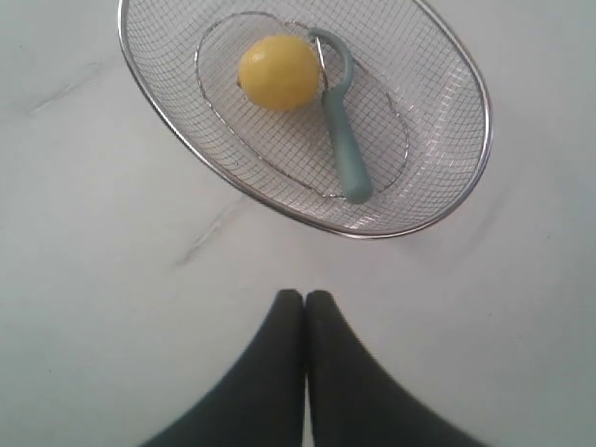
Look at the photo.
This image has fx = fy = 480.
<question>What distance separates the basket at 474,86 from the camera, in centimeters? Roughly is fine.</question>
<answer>37</answer>
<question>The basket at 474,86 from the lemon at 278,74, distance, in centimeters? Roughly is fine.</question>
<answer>15</answer>
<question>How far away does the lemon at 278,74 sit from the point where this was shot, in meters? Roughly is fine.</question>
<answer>0.37</answer>
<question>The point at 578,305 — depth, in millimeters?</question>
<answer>395</answer>
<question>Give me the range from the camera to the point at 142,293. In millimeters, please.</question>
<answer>373</answer>
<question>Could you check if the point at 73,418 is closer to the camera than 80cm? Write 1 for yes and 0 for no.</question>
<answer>1</answer>
